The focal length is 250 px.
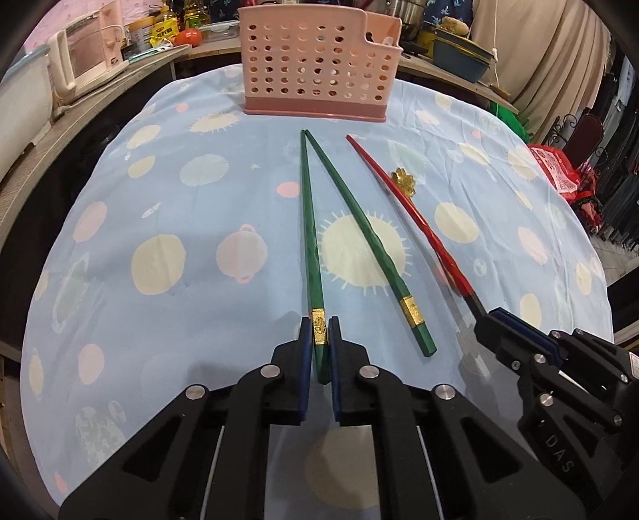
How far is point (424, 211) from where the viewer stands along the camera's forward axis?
194mm

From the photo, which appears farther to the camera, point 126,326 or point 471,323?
point 471,323

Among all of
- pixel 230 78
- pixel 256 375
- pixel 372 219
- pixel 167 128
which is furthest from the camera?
pixel 230 78

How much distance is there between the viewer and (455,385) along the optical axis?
122 millimetres

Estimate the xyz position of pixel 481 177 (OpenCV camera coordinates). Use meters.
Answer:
(0.193, -0.098, 0.237)

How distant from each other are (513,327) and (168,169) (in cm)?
30.4

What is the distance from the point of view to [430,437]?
58 millimetres

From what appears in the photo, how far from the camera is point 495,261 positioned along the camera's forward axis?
17.2 cm

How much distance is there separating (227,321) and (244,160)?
0.151 m

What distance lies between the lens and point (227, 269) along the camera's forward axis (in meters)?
0.151

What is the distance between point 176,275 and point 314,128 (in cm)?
20.9

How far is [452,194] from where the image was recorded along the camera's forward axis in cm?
21.1

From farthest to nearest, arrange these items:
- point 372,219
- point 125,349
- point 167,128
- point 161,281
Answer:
point 167,128 → point 372,219 → point 161,281 → point 125,349

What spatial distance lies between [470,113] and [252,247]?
0.438m

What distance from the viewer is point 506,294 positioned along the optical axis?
15.8 cm

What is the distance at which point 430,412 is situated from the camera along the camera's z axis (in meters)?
0.064

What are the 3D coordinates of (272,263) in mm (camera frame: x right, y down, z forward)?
(-30, 2, 157)

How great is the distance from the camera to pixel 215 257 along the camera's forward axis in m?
0.154

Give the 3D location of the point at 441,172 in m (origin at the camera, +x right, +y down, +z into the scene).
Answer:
(0.129, -0.093, 0.228)

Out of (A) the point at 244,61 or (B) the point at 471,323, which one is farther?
(A) the point at 244,61

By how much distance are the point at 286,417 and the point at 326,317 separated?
0.253ft

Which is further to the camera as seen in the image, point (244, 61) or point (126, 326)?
point (244, 61)

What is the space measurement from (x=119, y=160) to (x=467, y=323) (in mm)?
389
